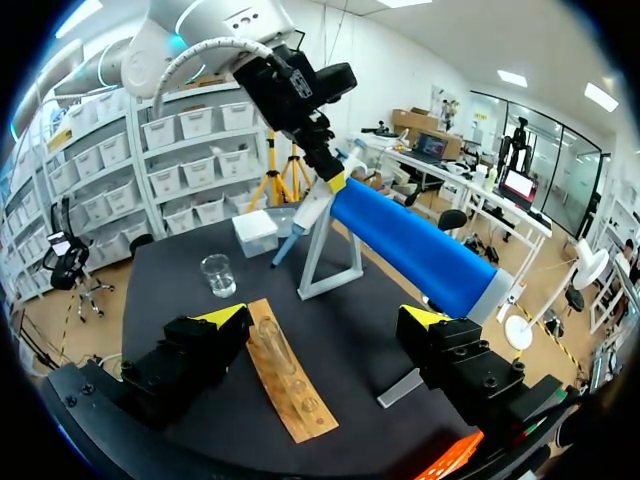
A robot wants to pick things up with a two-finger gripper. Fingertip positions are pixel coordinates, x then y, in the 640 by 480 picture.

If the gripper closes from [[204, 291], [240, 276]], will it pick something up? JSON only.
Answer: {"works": false, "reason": "slips"}

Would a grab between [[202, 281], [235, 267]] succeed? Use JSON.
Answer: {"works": true}

